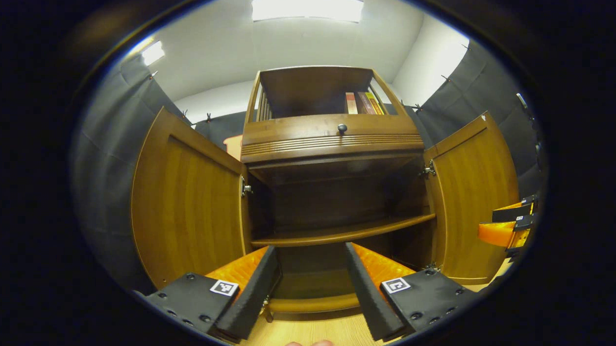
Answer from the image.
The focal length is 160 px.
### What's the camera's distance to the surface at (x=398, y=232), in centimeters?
57.0 centimeters.

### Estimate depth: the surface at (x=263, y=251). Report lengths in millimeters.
124 millimeters.

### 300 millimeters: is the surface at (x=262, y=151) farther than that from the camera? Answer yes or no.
Yes.

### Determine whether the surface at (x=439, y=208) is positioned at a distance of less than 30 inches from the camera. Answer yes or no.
Yes.

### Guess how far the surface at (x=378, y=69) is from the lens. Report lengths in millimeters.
1653 millimeters.

